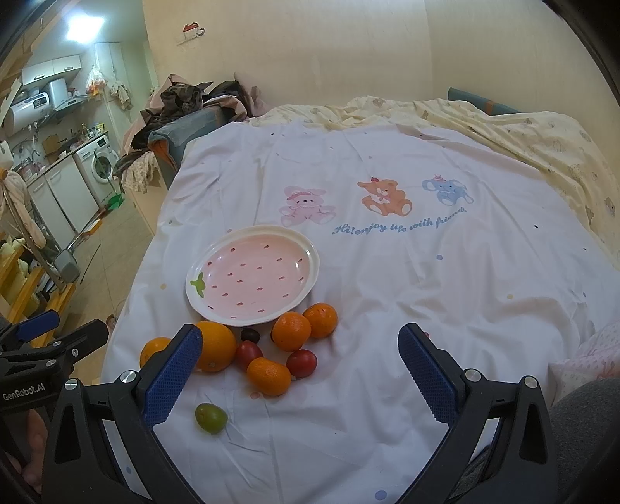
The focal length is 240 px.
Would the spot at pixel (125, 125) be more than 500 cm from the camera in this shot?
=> No.
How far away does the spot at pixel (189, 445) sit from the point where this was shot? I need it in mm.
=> 166 mm.
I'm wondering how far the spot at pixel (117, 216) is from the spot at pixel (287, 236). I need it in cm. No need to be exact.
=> 224 cm.
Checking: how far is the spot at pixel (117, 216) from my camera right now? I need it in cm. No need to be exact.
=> 178 cm.
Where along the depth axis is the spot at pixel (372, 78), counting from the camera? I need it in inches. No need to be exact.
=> 52 in.
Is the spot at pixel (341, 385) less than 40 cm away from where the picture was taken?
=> Yes.
